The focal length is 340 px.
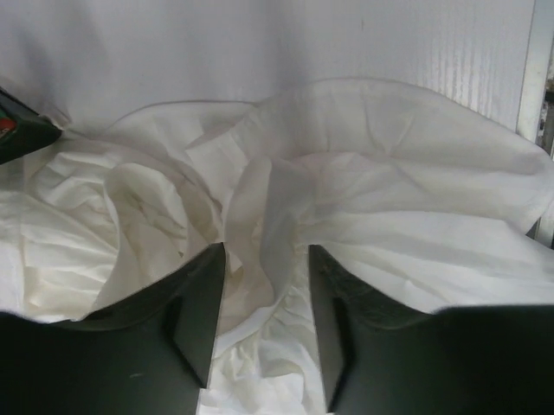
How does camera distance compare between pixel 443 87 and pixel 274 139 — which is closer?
pixel 443 87

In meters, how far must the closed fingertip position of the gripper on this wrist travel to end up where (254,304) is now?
0.028

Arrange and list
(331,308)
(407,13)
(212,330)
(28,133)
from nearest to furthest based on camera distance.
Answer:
(331,308) → (212,330) → (407,13) → (28,133)

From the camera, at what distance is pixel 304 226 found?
186mm

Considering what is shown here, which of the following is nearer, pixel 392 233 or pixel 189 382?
pixel 189 382

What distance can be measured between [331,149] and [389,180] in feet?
0.122

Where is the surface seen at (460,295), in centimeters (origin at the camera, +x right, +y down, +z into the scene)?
(12.5, 5.7, 23.2)

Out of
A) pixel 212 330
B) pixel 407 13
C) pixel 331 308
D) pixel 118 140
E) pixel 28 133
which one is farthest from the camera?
pixel 118 140

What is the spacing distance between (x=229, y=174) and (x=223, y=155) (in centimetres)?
1.2

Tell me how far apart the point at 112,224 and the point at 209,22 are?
13.0 centimetres

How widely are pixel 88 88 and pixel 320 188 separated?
0.154m

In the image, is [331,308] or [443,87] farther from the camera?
[443,87]

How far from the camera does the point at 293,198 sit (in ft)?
0.546

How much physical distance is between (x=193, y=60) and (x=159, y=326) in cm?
16.2

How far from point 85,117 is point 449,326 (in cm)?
24.1

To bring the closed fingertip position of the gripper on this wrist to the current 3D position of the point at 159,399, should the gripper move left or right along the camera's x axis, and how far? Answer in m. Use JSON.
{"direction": "left", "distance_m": 0.020}

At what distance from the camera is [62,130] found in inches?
8.58

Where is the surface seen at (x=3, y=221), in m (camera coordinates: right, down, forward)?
(-0.176, 0.006, 0.213)

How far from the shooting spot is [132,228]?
0.637 feet

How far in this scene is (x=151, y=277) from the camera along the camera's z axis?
19.4cm

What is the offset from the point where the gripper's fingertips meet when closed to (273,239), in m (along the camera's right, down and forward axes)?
(0.003, -0.004, 0.008)

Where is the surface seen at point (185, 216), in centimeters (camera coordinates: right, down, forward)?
(-5.5, 0.2, 19.7)

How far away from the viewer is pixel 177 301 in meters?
0.084

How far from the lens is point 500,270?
21.3cm

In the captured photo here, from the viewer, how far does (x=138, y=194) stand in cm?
19.6

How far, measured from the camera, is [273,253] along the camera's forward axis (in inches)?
6.19

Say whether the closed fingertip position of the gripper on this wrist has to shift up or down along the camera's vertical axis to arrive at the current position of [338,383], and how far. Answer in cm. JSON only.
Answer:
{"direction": "down", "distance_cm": 1.9}
